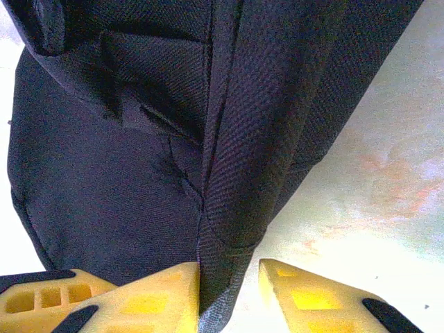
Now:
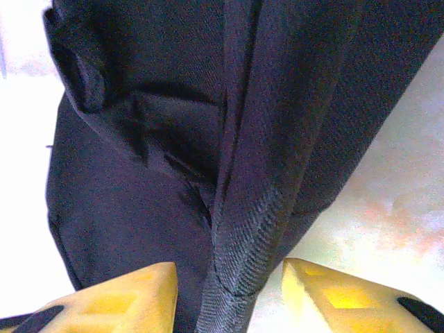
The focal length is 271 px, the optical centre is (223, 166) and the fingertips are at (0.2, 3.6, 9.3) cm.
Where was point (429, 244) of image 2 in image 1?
[426, 194]
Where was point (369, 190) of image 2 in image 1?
[363, 141]
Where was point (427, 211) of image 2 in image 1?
[424, 160]
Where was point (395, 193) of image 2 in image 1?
[391, 142]
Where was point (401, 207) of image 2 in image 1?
[397, 158]
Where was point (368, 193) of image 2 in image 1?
[362, 144]
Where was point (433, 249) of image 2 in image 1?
[431, 199]
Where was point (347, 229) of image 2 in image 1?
[339, 183]
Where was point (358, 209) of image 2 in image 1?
[351, 161]
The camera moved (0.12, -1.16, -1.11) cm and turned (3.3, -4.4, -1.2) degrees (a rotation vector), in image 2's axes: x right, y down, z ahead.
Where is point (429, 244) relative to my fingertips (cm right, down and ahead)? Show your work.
Match in image 1: (426, 194)
Lens distortion: small
With the camera's turn undone = (426, 194) rotated by (-3.3, 4.4, 1.2) degrees = (462, 217)
Disparity in x = 462 - 429 = 33 px
Pixels from centre = 462 - 223 = 239 px
Depth = (focal length · move right - pixels from centre · move ahead) / disparity = (271 · 0.12 - 239 · (-1.11)) / 33 = (32.52 - (-265.29)) / 33 = 297.81 / 33 = 9.0 cm
Right of the camera = (x - centre x) · depth / focal length = (429 - 223) · 9.0 / 271 = 6.8 cm
Down from the camera = (y - centre y) · depth / focal length = (244 - 166) · 9.0 / 271 = 2.6 cm
From the fingertips = (right, down, depth) - fingertips = (6.8, 2.6, 9.0) - (0.2, 3.6, 9.3) = (6.6, -1.0, -0.3) cm
Would the fingertips close on that exact spot? no
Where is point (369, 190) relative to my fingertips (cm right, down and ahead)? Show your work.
Match in image 1: (363, 141)
Lens distortion: small
With the camera's turn undone = (363, 141) rotated by (-3.3, 4.4, 1.2) degrees = (390, 159)
Disparity in y = 159 - 190 = -31 px
Pixels from centre = 159 - 166 = -7 px
Depth = (focal length · move down - pixels from centre · move ahead) / disparity = (271 · (-1.16) - (-7) · (-1.11)) / (-31) = (-314.36 - 7.77) / (-31) = -322.13 / (-31) = 10.4 cm
Right of the camera = (x - centre x) · depth / focal length = (369 - 223) · 10.4 / 271 = 5.6 cm
Down from the camera = (y - centre y) · depth / focal length = (190 - 166) · 10.4 / 271 = 0.9 cm
From the fingertips = (right, down, depth) - fingertips = (5.6, 0.9, 10.4) - (0.2, 3.6, 9.3) = (5.4, -2.7, 1.1) cm
Would the fingertips close on that exact spot? no
